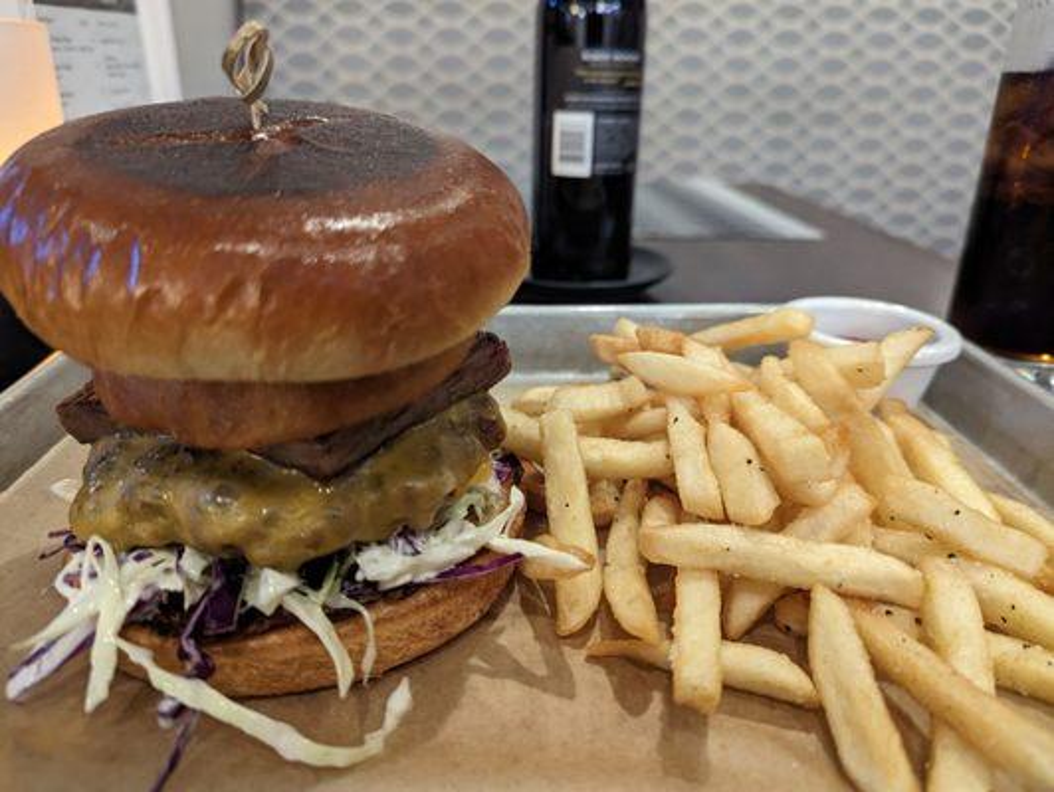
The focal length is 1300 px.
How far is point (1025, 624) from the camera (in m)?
0.323
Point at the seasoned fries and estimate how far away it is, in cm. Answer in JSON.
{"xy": [783, 561], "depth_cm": 32.4}
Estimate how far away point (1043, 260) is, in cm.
47.5
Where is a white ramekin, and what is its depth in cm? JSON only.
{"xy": [876, 327], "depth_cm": 46.5}
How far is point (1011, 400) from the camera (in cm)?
43.5
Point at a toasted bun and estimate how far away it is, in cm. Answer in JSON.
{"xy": [308, 654], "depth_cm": 31.6}
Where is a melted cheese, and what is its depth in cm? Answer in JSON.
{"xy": [276, 494], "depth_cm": 31.0}
